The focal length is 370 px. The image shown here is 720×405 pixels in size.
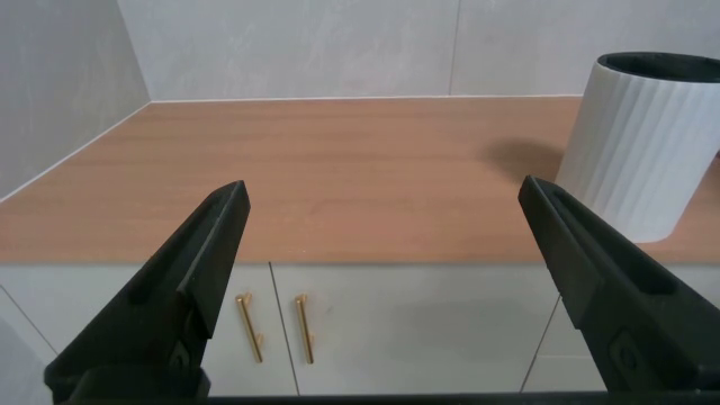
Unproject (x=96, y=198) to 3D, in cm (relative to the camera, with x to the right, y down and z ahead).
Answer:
(-40.5, -1.2, 55.0)

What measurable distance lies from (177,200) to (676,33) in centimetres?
110.6

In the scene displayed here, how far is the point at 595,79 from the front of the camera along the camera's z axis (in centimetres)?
40.9

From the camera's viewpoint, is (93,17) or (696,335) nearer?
(696,335)

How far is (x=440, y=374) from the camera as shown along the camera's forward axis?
0.63 metres

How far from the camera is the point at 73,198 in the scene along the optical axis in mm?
551

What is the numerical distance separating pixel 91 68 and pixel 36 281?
1.435 ft

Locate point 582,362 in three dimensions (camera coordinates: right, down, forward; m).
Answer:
(0.370, 0.260, 0.597)

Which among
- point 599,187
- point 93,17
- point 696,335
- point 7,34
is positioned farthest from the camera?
point 93,17

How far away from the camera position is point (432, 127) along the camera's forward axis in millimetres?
748

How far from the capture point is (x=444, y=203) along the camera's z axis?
1.696 feet

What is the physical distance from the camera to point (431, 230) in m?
0.47

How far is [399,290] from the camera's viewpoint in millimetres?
488

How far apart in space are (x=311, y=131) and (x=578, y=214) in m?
0.68

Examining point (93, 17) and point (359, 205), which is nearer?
point (359, 205)

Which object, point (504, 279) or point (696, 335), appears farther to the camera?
point (504, 279)

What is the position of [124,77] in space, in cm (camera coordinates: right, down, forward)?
(-52.0, -28.6, 79.1)

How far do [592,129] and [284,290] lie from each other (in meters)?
0.43

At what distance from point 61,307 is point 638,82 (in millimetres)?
810

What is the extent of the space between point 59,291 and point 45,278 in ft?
0.10

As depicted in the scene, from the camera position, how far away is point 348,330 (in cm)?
55.1

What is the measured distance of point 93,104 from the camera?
0.72m

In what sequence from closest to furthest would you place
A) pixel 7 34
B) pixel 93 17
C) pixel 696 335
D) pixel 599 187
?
1. pixel 696 335
2. pixel 599 187
3. pixel 7 34
4. pixel 93 17
